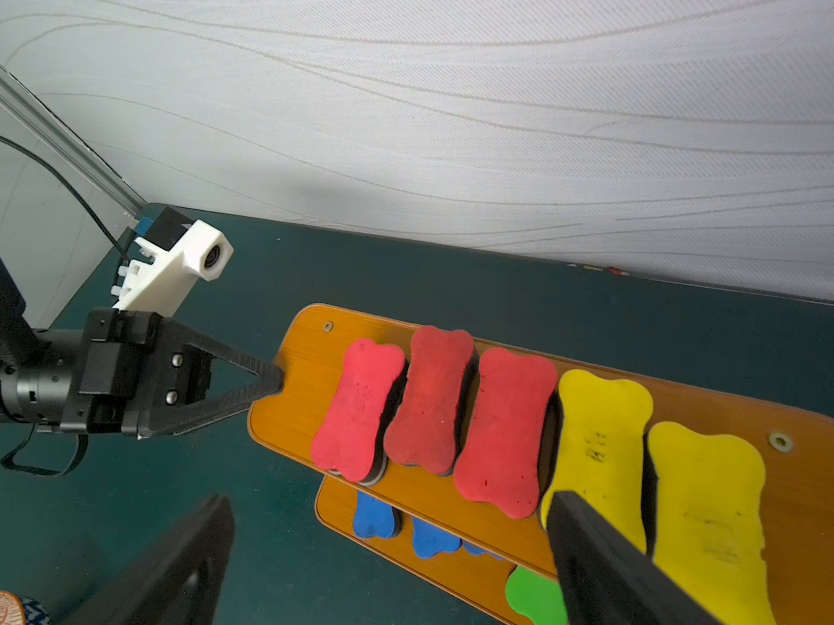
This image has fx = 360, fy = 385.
Input: how much left or right till im lined up with the yellow eraser @ (601, 440)
Answer in metres. A rough figure will do.
Output: 0.09 right
Input: how far till the fingertips are even with the yellow eraser @ (601, 440)
Answer in metres. A rough figure will do. Digits only.
Output: 0.06
